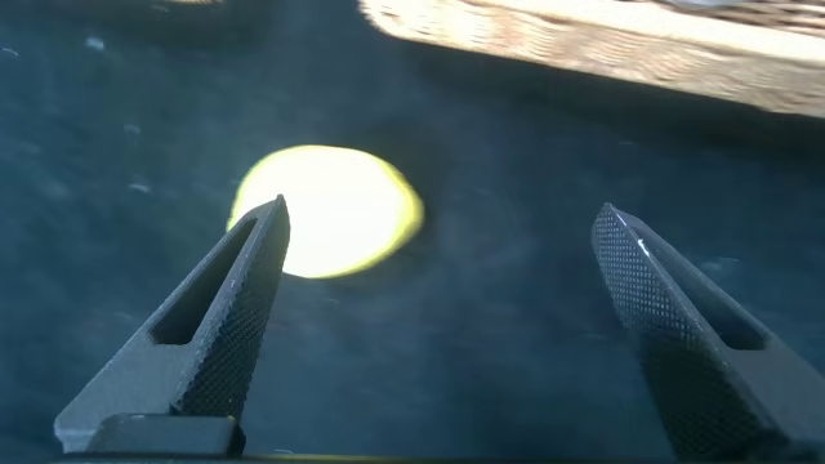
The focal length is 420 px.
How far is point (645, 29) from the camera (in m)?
0.15
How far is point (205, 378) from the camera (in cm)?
7.6
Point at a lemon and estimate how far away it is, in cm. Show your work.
Position in the image: (329, 210)
Endpoints: (259, 160), (388, 255)
Size in pixels = √((388 - 259)² + (255 - 160)²) = 160 px
True size ≈ 7.7 cm
Distance from the camera = focal length · true size / size in pixels = 420 · 7.7 / 160 = 20.2 cm
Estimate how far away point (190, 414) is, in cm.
7.1
